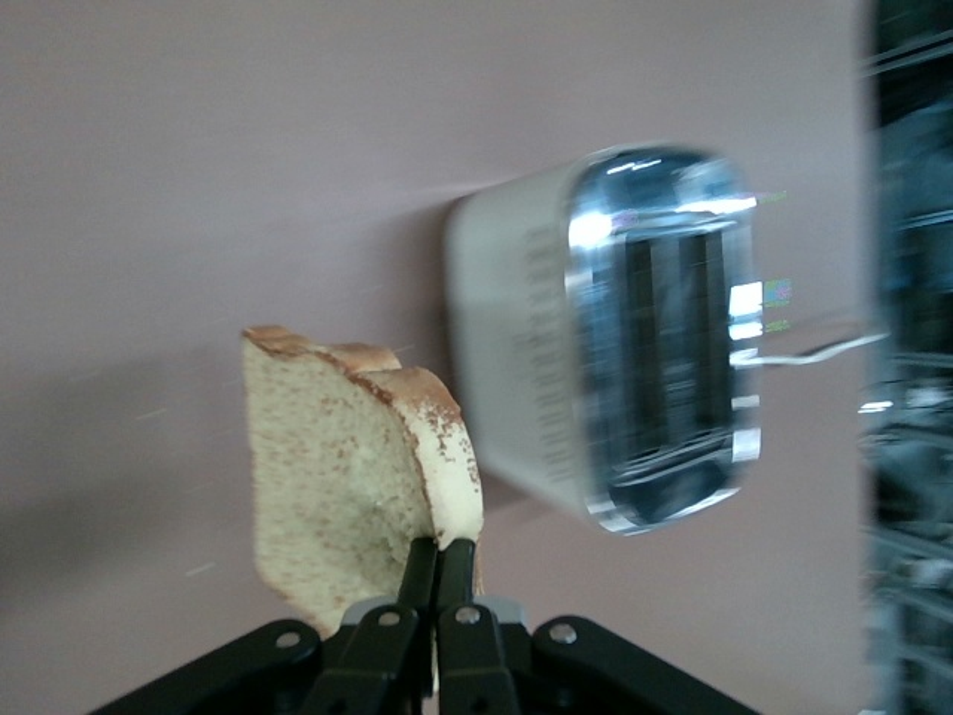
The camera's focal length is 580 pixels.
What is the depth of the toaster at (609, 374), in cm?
35.4
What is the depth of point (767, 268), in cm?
68.7
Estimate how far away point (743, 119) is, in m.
0.642
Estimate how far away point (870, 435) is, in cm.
83.4
